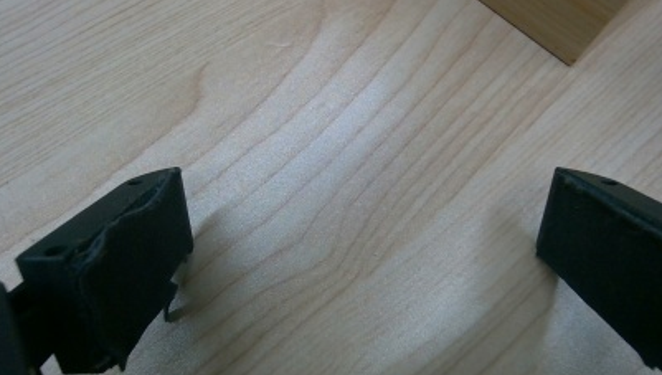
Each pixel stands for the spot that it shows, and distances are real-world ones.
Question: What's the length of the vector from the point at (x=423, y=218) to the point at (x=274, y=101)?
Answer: 5.7 cm

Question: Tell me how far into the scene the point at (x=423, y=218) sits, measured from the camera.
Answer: 9.7 cm

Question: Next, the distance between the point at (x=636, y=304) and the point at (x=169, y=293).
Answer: 9.2 cm

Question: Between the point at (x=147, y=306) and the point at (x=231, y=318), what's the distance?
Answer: 2.3 cm

